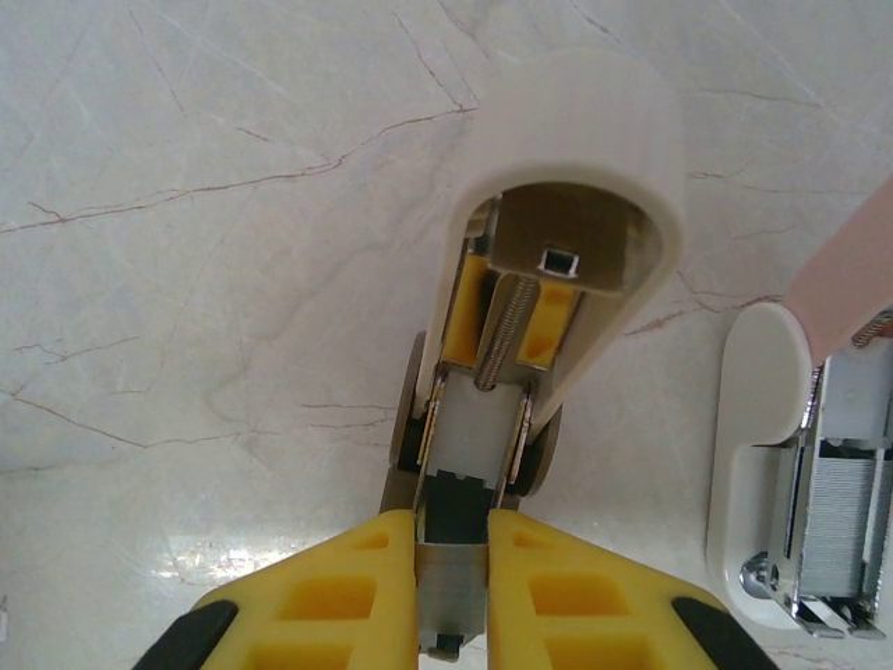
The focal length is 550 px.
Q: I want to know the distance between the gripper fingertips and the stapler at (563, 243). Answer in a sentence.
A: The stapler at (563, 243) is 2.3 inches away.
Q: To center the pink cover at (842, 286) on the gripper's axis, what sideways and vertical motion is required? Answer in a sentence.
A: Shift 2.4 inches right and 1.7 inches up.
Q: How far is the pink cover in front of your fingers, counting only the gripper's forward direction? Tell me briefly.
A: Approx. 0.4 inches.
